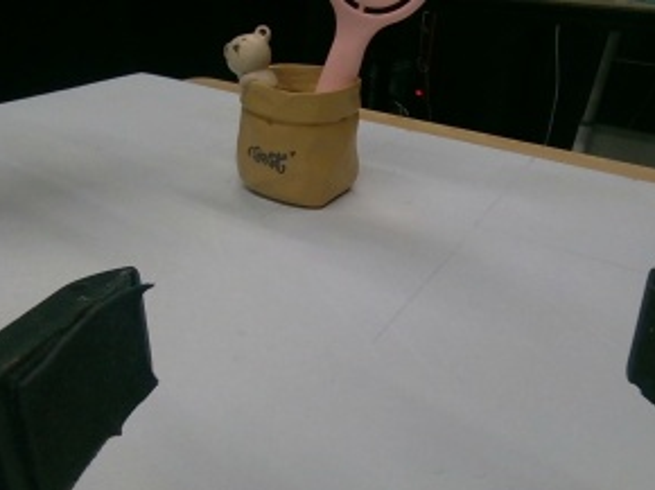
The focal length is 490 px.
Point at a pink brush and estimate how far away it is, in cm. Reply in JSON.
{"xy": [342, 64], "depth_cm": 30.8}
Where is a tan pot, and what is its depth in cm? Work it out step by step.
Location: (297, 152)
Opposite edges: (240, 134), (355, 138)
Size in pixels = √((355 − 240)² + (138 − 134)²) = 115 px
True size ≈ 7.6 cm
Depth = focal length × true size / size in pixels = 490 × 7.6 / 115 = 32.4 cm
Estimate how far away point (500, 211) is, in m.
0.335
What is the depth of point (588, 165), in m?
0.459
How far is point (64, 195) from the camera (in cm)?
34.1
